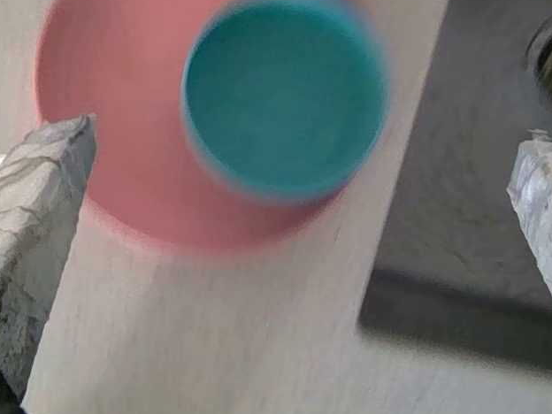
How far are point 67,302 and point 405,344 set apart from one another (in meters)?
0.231

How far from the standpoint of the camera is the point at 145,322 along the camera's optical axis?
0.373m

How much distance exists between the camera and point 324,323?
15.73 inches

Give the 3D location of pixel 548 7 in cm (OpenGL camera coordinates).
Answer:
(31.1, 22.8, -65.4)

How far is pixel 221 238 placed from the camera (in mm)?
350

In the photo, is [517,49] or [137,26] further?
[517,49]

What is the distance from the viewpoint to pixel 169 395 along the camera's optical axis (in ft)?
1.256

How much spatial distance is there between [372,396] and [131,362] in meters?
0.169

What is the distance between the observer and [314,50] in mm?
341

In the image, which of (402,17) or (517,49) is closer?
(402,17)

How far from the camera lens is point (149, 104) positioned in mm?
346

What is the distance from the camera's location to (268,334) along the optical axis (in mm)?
392

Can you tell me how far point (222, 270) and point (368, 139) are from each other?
0.421ft

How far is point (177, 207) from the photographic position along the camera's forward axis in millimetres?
349

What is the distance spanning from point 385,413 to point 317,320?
3.42 inches

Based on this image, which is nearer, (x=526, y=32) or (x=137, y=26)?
(x=137, y=26)

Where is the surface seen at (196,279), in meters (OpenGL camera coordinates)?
(-0.052, -0.047, -0.377)

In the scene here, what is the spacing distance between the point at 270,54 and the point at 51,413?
26.4 centimetres

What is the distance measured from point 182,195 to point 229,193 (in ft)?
0.097

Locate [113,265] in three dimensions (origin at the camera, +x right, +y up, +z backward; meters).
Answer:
(-0.103, -0.037, -0.364)

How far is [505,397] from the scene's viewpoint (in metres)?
0.438
